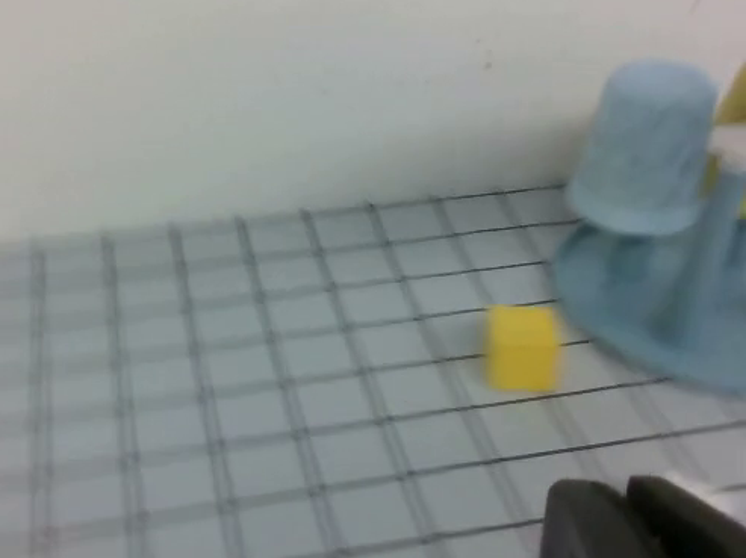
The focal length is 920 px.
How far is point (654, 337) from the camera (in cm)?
62.8
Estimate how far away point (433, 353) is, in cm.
63.1
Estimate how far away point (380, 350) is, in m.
0.634
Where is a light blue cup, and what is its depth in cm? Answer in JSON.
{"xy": [648, 150], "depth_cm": 55.8}
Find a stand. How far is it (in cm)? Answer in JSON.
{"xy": [671, 321], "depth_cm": 61.6}
